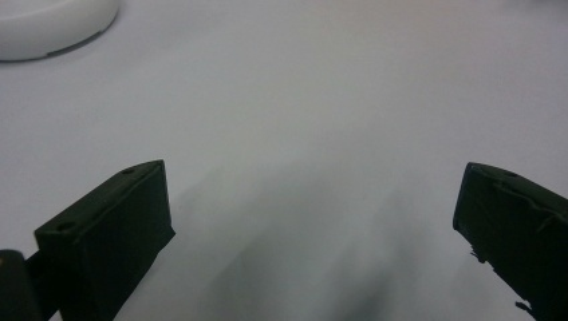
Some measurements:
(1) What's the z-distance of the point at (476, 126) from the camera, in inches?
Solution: 6.8
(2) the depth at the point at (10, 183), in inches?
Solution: 5.5
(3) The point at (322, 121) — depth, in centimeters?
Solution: 17.2
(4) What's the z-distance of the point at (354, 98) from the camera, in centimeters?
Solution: 18.4
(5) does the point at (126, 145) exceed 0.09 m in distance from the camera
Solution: Yes.
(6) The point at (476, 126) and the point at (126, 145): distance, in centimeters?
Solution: 20.2
